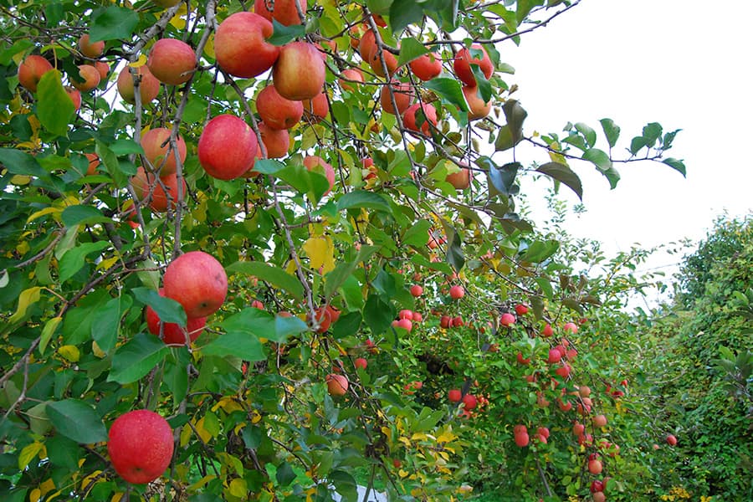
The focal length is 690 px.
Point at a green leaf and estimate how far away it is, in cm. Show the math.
Location: (270, 276)
Edges: (234, 263), (303, 290)
Size in the image = √((303 − 234)² + (290 − 263)²) = 74 px
Physical size ≈ 7.3 cm
Depth = focal length × physical size ÷ size in the image = 690 × 7.3 ÷ 74 = 68.1 cm
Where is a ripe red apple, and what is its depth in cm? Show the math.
Location: (140, 446)
Edges: (140, 410), (140, 484)
Size in the image = 484 − 410 = 74 px
Physical size ≈ 8.3 cm
Depth = focal length × physical size ÷ size in the image = 690 × 8.3 ÷ 74 = 77.4 cm
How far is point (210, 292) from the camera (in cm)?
72.1
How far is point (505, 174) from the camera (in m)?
0.891
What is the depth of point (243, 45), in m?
0.842
